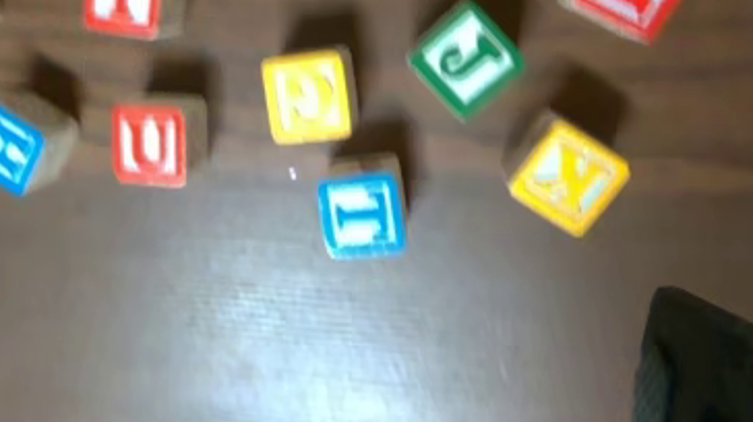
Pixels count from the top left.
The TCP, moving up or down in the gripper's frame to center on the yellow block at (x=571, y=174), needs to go 4.4 cm down.
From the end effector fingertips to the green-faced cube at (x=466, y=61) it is 16.4 cm.
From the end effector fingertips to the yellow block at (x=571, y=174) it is 17.3 cm.
